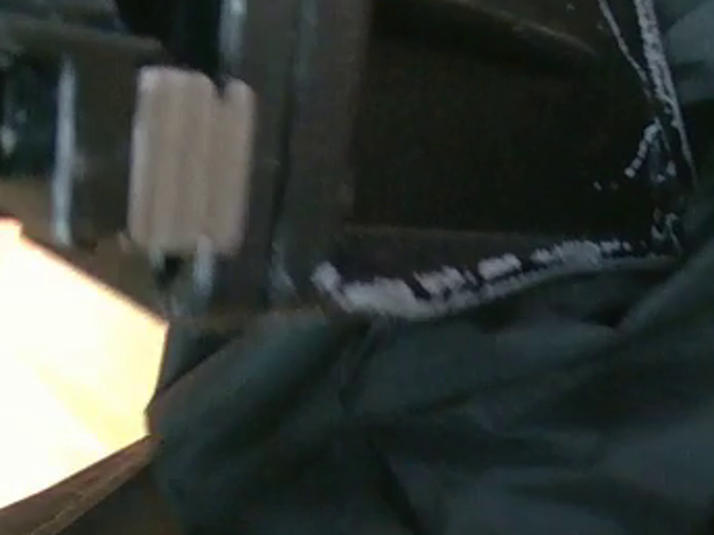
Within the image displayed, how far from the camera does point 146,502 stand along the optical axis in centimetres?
12.7

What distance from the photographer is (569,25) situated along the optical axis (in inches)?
3.41

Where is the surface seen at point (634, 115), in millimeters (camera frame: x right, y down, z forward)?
(32, -17, 100)

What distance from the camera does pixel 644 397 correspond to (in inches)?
4.11

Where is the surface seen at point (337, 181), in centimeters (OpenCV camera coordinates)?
(-0.1, -0.5, 5.1)

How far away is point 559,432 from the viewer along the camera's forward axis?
0.105 meters

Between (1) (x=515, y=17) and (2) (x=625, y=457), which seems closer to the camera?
(1) (x=515, y=17)

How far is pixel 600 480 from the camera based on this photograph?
103mm

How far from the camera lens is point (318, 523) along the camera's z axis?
0.373 ft

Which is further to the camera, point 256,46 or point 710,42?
point 710,42

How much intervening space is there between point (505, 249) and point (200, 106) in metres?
0.043

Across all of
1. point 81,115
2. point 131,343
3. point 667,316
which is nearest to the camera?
point 81,115

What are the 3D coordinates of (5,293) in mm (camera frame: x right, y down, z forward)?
(-63, 5, 171)

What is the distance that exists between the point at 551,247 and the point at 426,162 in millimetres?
23

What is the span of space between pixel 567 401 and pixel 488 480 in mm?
14

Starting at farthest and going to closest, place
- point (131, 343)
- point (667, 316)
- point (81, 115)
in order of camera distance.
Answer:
point (131, 343)
point (667, 316)
point (81, 115)

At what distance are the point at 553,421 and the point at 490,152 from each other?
40 millimetres

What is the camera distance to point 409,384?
0.108 m

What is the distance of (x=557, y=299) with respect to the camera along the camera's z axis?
0.336 feet

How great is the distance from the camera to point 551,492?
0.104m

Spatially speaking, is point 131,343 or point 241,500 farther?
point 131,343

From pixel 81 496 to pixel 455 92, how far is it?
0.071 meters

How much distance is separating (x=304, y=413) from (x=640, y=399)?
0.042m
